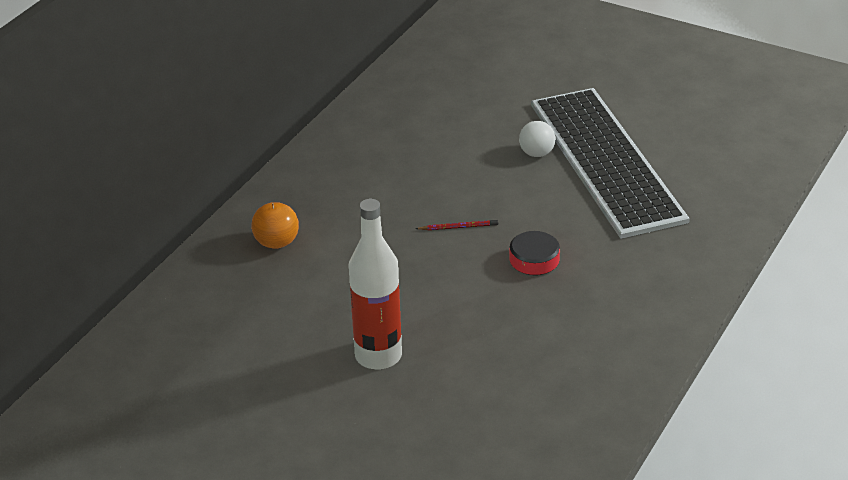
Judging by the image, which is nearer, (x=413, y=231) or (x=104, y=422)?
(x=104, y=422)

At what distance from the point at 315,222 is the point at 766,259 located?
2.582ft

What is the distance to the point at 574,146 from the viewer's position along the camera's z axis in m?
2.991

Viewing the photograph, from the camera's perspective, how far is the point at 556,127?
3.039 m

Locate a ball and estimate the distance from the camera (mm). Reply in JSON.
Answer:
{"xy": [537, 138], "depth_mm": 2950}

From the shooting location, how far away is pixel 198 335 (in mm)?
2638

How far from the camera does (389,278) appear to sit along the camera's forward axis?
2.459 metres

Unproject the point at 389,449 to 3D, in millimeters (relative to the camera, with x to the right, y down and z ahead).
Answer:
(-52, 315, 2430)

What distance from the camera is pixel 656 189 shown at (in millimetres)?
2883

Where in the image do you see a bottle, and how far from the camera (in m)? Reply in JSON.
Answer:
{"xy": [375, 294], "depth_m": 2.467}

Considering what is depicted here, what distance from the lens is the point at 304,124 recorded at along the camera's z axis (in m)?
3.207

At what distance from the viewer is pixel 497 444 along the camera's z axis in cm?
243.3

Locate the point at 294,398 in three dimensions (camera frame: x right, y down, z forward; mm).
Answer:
(-202, 247, 2520)

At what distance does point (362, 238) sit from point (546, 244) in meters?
0.429

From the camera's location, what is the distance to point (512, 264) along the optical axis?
274.5cm

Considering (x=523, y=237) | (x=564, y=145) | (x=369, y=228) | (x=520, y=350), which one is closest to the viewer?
(x=369, y=228)

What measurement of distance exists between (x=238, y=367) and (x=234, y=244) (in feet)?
1.025

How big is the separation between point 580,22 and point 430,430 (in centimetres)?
120.7

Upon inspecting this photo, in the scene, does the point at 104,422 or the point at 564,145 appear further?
the point at 564,145
